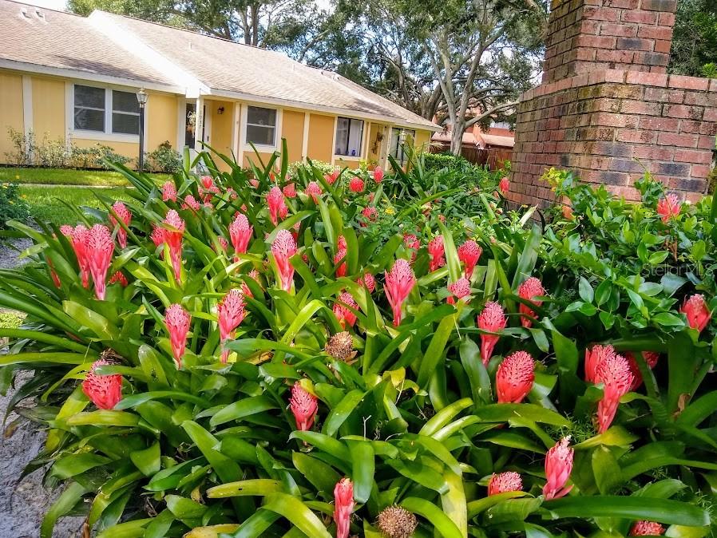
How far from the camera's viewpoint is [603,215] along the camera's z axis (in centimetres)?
189

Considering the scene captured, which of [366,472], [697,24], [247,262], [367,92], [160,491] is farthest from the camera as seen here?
[367,92]

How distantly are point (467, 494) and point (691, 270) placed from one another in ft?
3.24

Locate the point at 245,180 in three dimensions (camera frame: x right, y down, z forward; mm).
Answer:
(-715, -559, 3305)

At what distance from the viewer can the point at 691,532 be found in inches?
45.4

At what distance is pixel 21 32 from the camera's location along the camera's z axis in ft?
48.5

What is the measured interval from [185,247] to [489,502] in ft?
5.51

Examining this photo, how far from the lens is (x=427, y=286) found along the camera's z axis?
190 cm

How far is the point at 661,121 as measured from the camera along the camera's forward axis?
3.33 meters

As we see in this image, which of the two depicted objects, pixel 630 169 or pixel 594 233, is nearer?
pixel 594 233

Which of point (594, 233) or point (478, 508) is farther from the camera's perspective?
point (594, 233)

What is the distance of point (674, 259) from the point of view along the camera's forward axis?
5.53ft

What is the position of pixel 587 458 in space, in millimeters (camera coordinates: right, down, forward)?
(553, 458, 1262)

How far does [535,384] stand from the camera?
134cm

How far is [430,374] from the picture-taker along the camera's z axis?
4.68 ft

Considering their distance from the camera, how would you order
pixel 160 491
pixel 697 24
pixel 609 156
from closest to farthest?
1. pixel 160 491
2. pixel 609 156
3. pixel 697 24

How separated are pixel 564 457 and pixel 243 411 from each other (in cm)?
74

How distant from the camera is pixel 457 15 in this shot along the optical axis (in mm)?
17891

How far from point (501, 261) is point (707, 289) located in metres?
0.68

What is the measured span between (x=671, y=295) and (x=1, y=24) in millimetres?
18533

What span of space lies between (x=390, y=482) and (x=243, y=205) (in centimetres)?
192

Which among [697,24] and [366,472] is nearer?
[366,472]

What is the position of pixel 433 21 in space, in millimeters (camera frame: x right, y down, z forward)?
(2642, -8682, 18281)
